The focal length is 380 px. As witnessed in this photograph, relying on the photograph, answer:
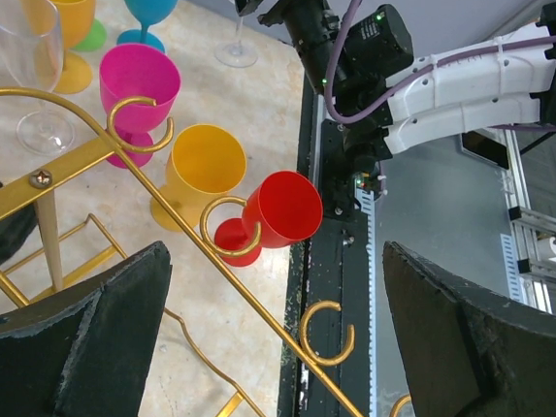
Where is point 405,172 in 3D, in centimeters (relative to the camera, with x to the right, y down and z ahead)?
(25.8, -7.4, 77.0)

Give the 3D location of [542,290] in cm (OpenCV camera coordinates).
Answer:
(57.7, 17.9, 82.5)

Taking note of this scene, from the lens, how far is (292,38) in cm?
45.5

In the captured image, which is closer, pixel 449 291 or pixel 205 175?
pixel 449 291

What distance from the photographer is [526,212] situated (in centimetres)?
85.8

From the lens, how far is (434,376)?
0.101 meters

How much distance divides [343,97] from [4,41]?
0.357 m

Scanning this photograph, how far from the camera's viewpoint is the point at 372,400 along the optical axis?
1.859 feet

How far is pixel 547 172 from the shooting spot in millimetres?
2483

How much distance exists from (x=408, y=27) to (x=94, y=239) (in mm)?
710

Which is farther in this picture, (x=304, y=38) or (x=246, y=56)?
(x=246, y=56)

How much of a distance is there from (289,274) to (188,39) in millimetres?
442

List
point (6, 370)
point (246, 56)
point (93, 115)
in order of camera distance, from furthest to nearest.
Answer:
point (246, 56), point (93, 115), point (6, 370)

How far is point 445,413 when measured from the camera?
95mm

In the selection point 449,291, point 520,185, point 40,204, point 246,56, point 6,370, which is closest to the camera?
point 6,370

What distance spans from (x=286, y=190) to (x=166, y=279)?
1.099ft

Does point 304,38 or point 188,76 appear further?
point 188,76

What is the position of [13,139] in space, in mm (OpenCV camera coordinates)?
(-343, -90, 481)

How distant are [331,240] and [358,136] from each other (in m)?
0.181

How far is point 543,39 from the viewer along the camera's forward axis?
397mm

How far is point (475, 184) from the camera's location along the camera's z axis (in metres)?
0.854

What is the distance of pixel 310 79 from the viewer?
46.3 cm

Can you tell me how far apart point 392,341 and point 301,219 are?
0.975ft
